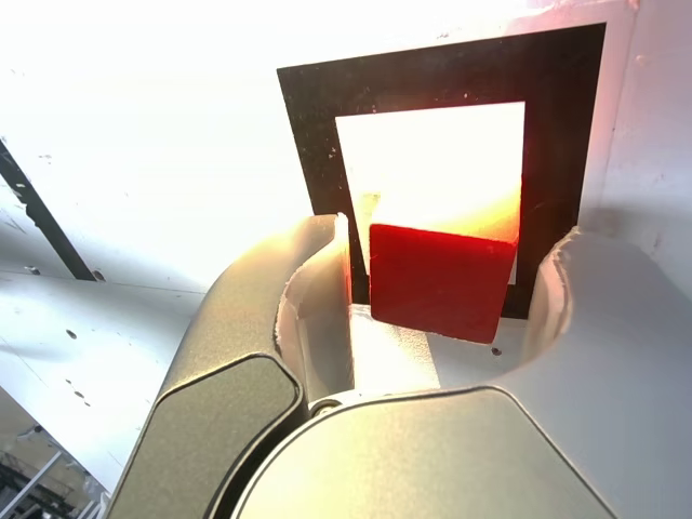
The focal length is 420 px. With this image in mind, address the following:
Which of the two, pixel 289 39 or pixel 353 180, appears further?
pixel 353 180

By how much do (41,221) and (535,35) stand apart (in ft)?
0.894

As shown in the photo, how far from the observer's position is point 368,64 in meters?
0.132

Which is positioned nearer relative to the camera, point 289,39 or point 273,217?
point 289,39

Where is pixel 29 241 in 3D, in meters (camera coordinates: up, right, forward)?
(0.012, -0.202, 0.269)

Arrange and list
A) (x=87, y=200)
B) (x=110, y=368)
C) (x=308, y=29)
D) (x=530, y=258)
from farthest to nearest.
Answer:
(x=110, y=368), (x=87, y=200), (x=530, y=258), (x=308, y=29)

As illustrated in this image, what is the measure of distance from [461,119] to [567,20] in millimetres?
37

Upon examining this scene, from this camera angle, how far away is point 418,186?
0.473 ft

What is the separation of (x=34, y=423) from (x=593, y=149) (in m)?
4.037

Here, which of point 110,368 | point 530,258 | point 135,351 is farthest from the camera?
point 110,368

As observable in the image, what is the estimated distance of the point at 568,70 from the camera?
0.115 meters

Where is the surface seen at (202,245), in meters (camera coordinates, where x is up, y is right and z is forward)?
(0.007, -0.071, 0.213)

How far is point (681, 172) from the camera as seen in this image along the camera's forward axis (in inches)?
4.74

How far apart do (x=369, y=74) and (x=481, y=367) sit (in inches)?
5.22

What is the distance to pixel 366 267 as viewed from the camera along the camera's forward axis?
18.2 centimetres

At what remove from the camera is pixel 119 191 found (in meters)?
0.210

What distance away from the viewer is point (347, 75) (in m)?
0.137

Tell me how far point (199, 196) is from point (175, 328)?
0.115 meters

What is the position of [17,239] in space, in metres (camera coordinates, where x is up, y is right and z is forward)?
(0.013, -0.213, 0.273)

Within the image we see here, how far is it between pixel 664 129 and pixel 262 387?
0.126 m

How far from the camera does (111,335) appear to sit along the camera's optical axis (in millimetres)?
310

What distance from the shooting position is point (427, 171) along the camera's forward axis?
0.147 meters

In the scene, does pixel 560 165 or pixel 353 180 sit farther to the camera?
pixel 353 180
